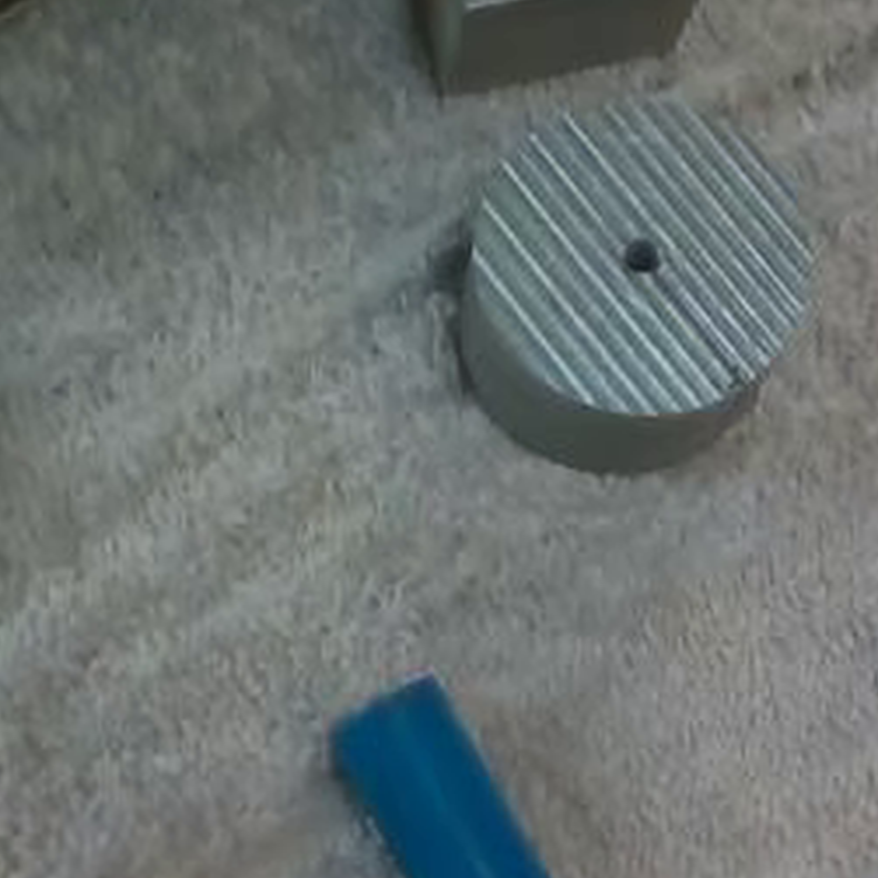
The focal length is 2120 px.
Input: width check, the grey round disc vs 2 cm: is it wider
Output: Yes
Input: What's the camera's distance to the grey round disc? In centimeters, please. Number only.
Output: 30.8
